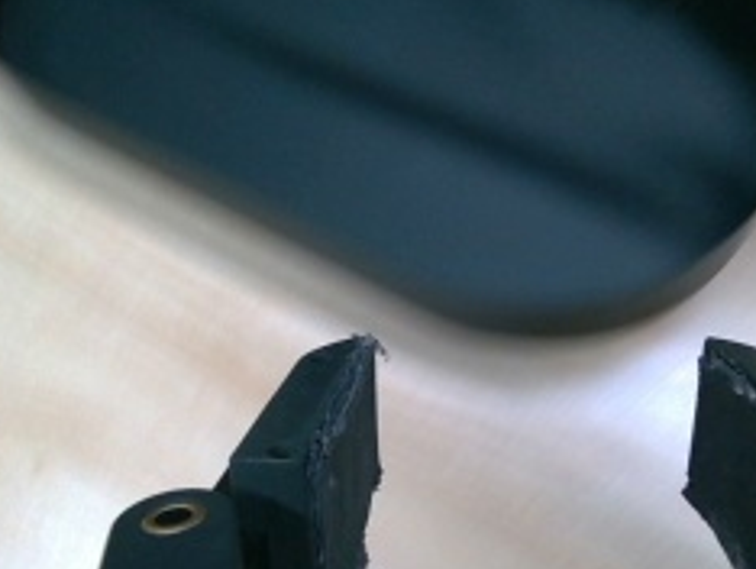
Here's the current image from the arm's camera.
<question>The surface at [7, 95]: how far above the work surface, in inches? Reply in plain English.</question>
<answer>It's 0.0 inches up.</answer>
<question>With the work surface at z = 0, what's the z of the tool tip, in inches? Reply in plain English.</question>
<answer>The tips are 3.3 inches up.</answer>
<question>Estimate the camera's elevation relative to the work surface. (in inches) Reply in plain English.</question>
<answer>The camera is at 7.6 inches.</answer>
